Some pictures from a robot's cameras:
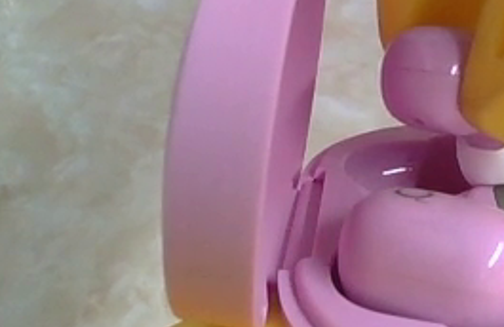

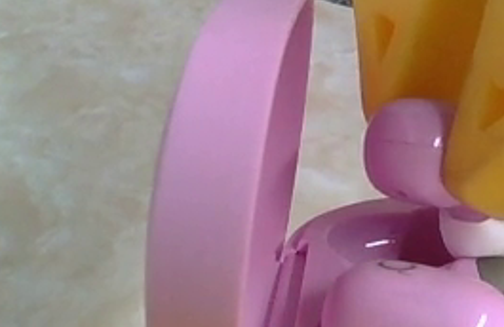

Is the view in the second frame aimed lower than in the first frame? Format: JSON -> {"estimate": "no"}
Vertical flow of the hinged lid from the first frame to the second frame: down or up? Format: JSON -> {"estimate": "down"}
